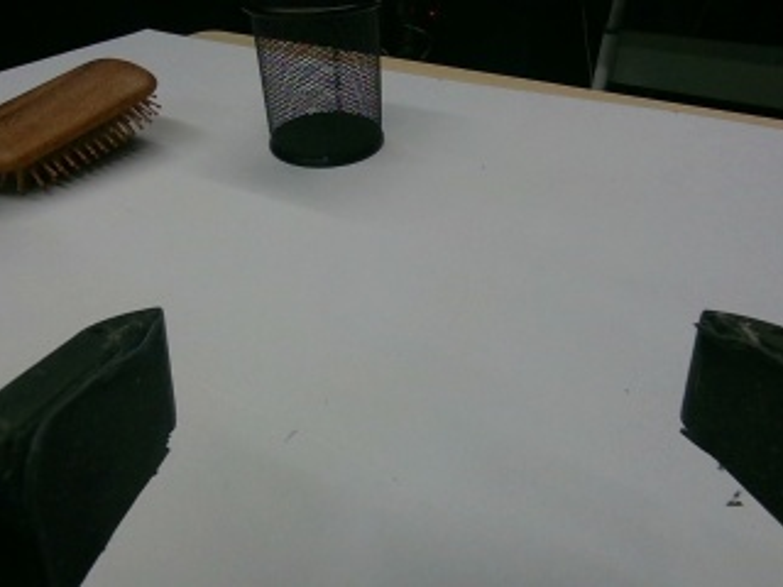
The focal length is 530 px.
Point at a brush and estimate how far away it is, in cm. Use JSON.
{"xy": [42, 135], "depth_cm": 32.6}
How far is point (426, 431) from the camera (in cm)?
19.7
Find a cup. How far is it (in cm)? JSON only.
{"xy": [316, 37], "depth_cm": 30.6}
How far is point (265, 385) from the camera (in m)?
0.217
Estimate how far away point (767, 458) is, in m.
0.077
